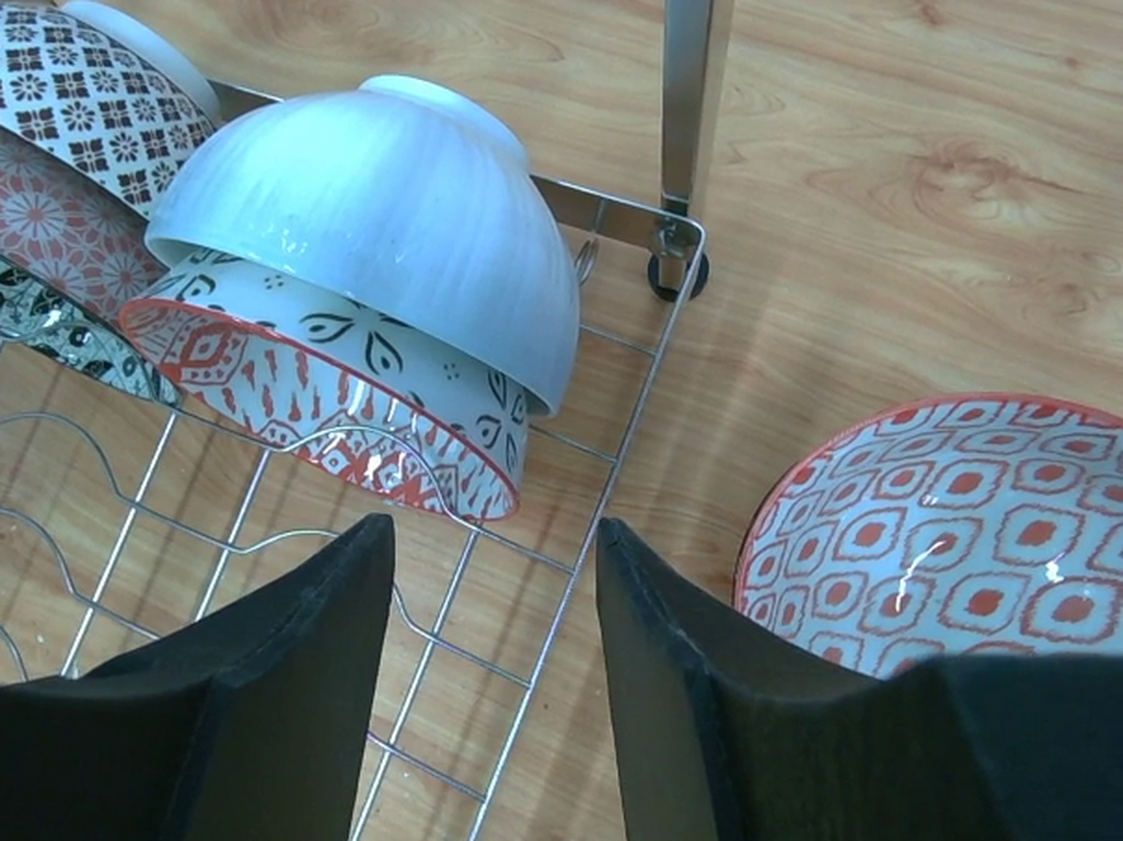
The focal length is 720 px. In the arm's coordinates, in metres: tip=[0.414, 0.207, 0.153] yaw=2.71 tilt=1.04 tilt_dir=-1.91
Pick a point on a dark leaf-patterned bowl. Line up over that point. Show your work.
Dark leaf-patterned bowl: pixel (103, 101)
Where the gripper would land: (559, 549)
Offset right in the picture ~ -0.111 m
Offset up in the picture ~ 0.117 m
Picture right, in the arm's axes = (cos(yaw), sin(yaw)) = (cos(2.71), sin(2.71)) = (-0.908, 0.418)
Picture up, in the arm's axes = (-sin(yaw), cos(yaw)) = (-0.418, -0.908)
Move = offset right * picture right + offset up * picture up = -0.111 * (-0.908, 0.418) + 0.117 * (-0.418, -0.908) = (0.052, -0.153) m
New position = tip + move = (0.414, 0.207) + (0.052, -0.153) = (0.466, 0.054) m
Distance to move = sqrt(0.052**2 + (-0.153)**2) = 0.162 m
Lined up before moving (within 0.02 m)? 0.162 >= 0.02, so no
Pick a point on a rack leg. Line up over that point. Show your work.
Rack leg: pixel (680, 101)
Where the gripper would land: (559, 549)
Offset right in the picture ~ 0.042 m
Offset up in the picture ~ 0.098 m
Picture right, in the arm's axes = (cos(yaw), sin(yaw)) = (cos(2.71), sin(2.71)) = (-0.908, 0.418)
Picture up, in the arm's axes = (-sin(yaw), cos(yaw)) = (-0.418, -0.908)
Move = offset right * picture right + offset up * picture up = 0.042 * (-0.908, 0.418) + 0.098 * (-0.418, -0.908) = (-0.079, -0.071) m
New position = tip + move = (0.414, 0.207) + (-0.079, -0.071) = (0.335, 0.136) m
Distance to move = sqrt((-0.079)**2 + (-0.071)**2) = 0.106 m
Lined up before moving (within 0.02 m)? 0.106 >= 0.02, so no
